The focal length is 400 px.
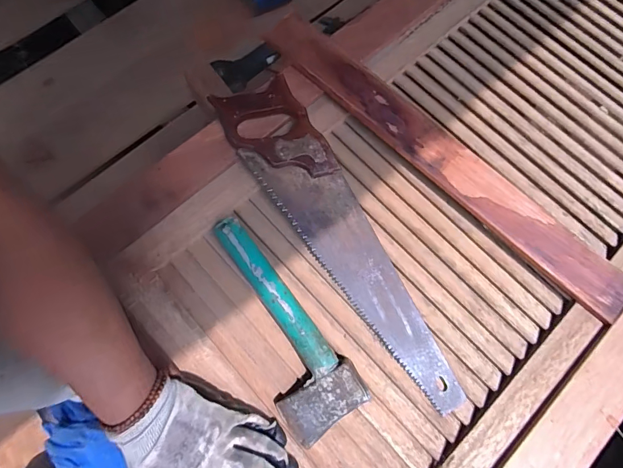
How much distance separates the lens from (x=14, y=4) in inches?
47.50

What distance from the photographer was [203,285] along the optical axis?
1.638 ft

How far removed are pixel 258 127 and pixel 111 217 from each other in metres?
0.215

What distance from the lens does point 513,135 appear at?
576 mm

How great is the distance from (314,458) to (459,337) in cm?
21.7

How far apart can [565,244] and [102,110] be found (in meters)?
1.161

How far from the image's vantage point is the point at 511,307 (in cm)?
49.8

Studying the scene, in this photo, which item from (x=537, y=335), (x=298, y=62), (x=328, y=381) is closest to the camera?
(x=328, y=381)

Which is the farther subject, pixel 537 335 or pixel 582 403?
pixel 537 335

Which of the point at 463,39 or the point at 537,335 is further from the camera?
the point at 463,39

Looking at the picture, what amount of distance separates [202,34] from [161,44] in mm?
128

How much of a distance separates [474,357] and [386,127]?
1.011 feet

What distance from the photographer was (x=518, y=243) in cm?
49.7

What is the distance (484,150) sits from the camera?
1.861 ft

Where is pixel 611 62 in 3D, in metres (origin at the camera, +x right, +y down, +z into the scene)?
(0.478, -0.273, 0.630)

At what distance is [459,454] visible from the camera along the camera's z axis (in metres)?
0.439

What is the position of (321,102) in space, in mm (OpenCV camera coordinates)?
(13, -187, 567)

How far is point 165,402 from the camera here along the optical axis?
0.383m

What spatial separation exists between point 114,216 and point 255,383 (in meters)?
0.262

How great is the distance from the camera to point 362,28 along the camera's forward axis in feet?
1.928

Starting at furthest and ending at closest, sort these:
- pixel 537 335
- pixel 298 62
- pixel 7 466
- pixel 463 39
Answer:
pixel 7 466
pixel 463 39
pixel 298 62
pixel 537 335

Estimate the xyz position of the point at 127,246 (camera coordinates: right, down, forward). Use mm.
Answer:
(-222, 15, 489)

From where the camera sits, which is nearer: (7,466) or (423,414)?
(423,414)
